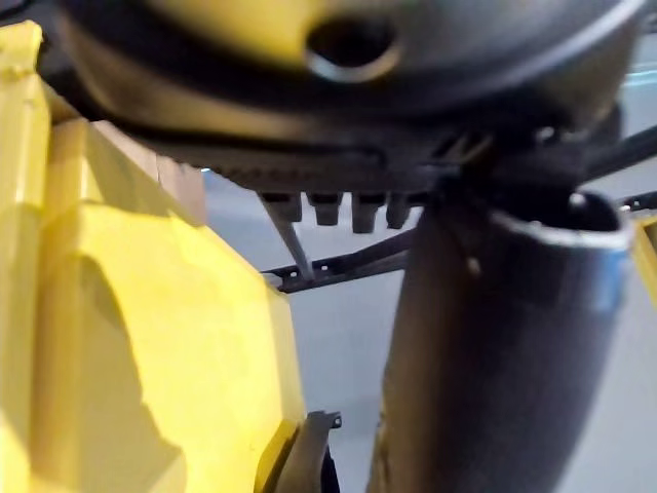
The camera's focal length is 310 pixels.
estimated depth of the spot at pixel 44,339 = 84 millimetres
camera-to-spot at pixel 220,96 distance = 42 millimetres
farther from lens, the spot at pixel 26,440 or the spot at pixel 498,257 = the spot at pixel 26,440
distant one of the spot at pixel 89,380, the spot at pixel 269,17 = the spot at pixel 89,380
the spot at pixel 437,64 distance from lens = 39 millimetres
